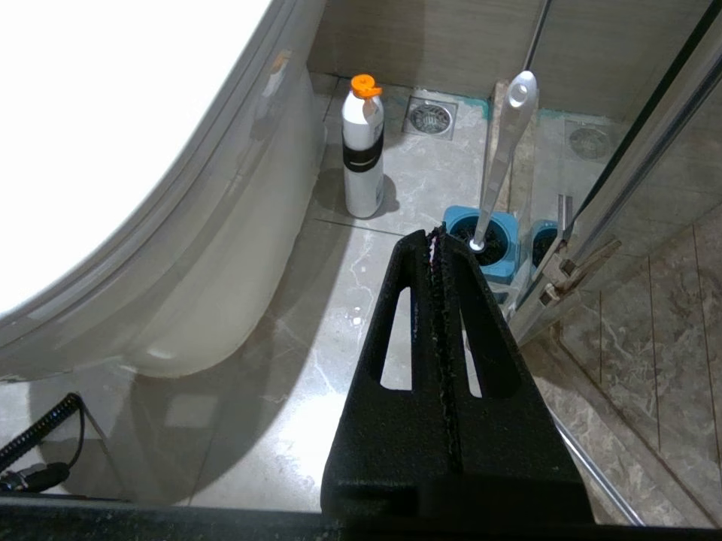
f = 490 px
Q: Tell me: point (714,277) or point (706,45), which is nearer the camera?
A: point (706,45)
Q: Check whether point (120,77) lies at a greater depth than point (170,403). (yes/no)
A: no
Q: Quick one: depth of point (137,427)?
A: 27.3 inches
